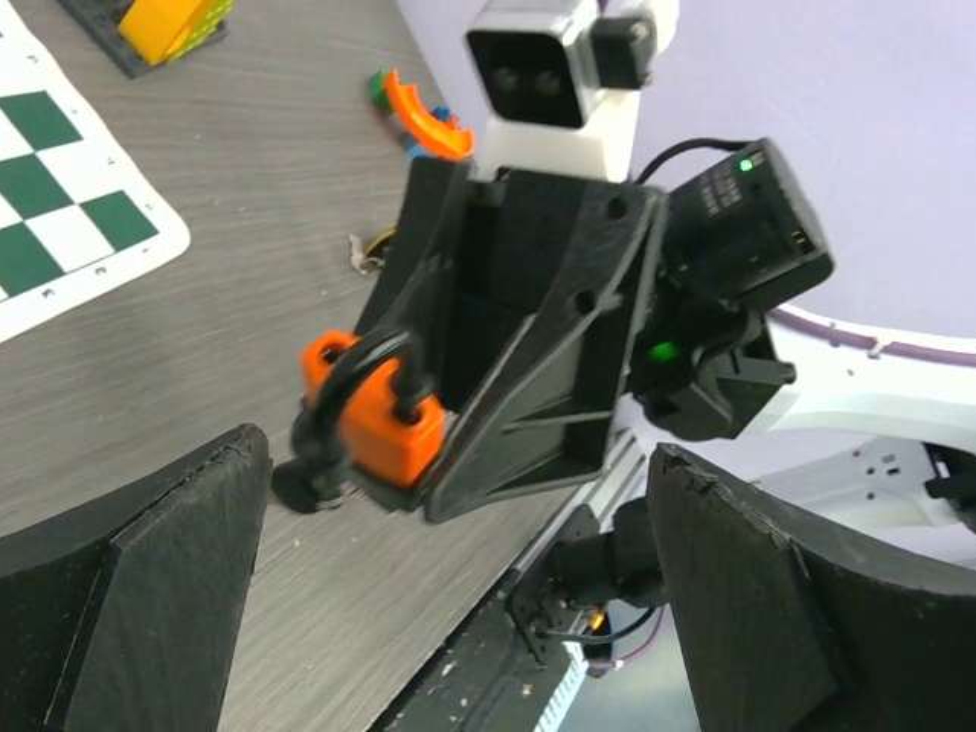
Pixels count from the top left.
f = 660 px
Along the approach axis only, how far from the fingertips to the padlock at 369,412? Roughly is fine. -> About 2 cm.
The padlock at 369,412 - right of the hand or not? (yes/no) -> No.
